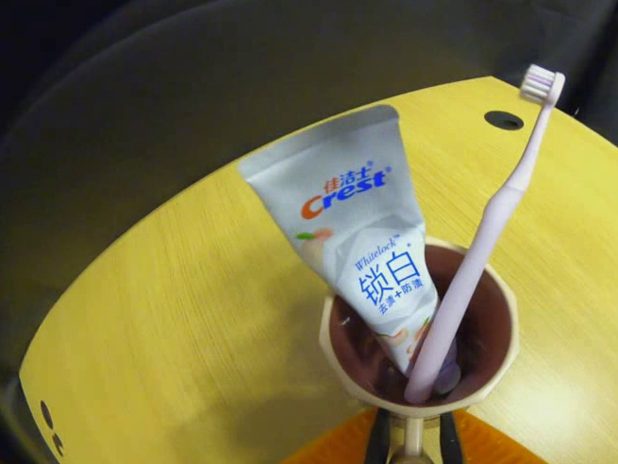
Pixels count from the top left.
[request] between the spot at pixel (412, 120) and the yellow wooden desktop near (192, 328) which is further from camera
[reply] The spot at pixel (412, 120) is deeper.
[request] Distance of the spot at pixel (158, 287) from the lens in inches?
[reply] Somewhere near 11.7in.
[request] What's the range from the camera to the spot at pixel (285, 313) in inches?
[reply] Approximately 9.8in.
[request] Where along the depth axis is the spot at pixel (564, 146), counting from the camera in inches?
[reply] Depth: 12.2in.
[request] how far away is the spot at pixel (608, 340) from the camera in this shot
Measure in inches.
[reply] Its depth is about 6.1in.
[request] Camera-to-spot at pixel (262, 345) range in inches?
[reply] Estimated at 9.3in.
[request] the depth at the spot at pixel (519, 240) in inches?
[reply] I'd say 9.4in.
